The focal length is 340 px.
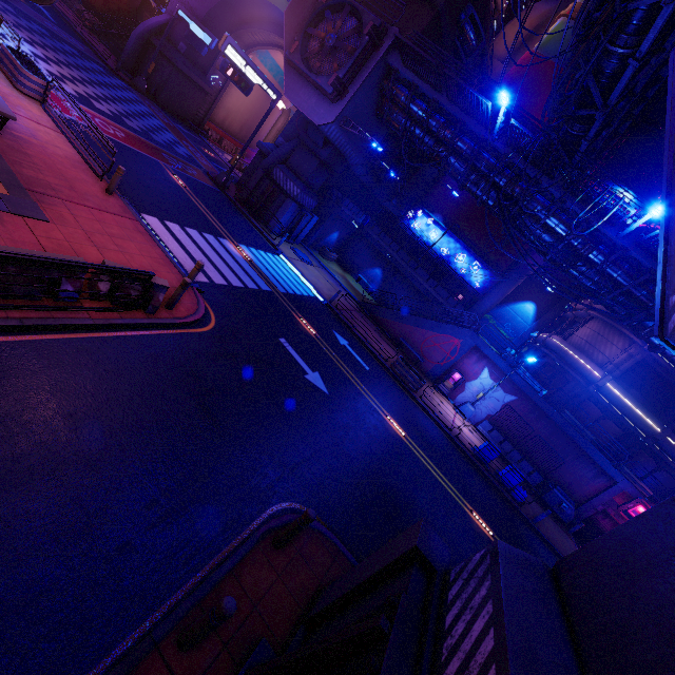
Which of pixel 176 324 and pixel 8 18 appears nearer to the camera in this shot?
pixel 176 324

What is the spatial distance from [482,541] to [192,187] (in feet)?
75.3

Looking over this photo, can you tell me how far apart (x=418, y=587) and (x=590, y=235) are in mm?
18582

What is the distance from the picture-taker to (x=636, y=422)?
984 inches

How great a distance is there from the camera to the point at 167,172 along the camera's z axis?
1875 centimetres

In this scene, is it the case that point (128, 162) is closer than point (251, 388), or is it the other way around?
point (251, 388)

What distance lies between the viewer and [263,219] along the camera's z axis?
24422 millimetres

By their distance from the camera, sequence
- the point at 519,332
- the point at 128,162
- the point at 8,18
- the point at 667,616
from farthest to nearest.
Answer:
the point at 519,332 → the point at 8,18 → the point at 128,162 → the point at 667,616

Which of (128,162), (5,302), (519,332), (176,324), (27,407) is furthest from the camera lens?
(519,332)

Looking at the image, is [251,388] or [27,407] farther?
[251,388]

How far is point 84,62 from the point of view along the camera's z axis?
2380 centimetres

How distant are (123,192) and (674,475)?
3887 centimetres

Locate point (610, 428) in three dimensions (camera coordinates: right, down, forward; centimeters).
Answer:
(2143, 717, 2653)

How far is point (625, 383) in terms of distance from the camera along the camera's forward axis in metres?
25.9

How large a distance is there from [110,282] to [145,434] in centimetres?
338

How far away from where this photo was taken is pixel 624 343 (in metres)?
25.8

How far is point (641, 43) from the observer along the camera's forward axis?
33.0 feet

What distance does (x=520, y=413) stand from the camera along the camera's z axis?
23.3m

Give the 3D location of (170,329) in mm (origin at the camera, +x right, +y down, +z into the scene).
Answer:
(-4566, -216, 9219)

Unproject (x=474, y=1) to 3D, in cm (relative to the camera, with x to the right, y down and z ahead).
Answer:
(1034, -2543, 2555)

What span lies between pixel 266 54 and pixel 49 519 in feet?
141

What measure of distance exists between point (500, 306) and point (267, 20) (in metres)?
36.9

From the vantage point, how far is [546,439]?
898 inches
